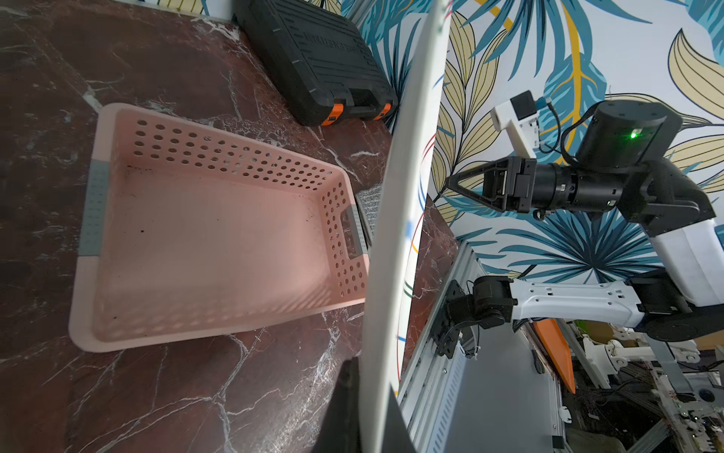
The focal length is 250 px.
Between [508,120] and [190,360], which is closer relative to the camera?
[190,360]

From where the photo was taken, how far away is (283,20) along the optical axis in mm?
499

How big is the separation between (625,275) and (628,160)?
586 mm

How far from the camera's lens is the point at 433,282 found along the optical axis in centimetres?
63.0

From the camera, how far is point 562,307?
18.75 inches

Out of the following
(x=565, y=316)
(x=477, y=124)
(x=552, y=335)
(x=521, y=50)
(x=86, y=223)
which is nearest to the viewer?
(x=86, y=223)

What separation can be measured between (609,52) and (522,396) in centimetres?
79.4

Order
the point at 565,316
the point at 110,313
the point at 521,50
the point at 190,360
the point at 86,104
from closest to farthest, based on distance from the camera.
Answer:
the point at 110,313 → the point at 190,360 → the point at 86,104 → the point at 565,316 → the point at 521,50

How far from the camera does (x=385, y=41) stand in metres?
0.758

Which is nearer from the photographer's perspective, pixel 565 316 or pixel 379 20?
pixel 565 316

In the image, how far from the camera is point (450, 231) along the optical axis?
2.652ft

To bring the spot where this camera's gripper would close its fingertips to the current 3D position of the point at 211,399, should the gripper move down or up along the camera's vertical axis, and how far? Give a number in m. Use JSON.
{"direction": "down", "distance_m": 0.120}

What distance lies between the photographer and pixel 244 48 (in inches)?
20.08

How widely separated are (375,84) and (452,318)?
583 millimetres

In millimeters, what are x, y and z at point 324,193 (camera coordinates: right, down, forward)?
(-66, -54, 455)

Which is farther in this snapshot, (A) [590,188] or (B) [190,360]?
(A) [590,188]

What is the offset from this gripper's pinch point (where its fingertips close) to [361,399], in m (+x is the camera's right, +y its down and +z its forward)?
(0.000, -0.007, -0.027)

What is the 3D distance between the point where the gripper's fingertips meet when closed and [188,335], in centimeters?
18.9

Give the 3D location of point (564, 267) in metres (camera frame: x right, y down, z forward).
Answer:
(0.594, 0.114, 0.740)

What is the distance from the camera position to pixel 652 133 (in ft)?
0.875

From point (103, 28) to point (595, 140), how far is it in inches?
25.31

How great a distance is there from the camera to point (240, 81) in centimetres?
46.8

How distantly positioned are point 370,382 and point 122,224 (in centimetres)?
33.4

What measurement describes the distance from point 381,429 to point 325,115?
1.752 feet

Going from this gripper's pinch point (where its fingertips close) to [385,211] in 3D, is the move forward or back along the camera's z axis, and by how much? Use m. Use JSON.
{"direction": "back", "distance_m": 0.022}

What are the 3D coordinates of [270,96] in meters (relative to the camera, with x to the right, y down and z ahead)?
(-0.180, -0.239, 0.503)

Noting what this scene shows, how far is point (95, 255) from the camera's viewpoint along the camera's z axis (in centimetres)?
19.0
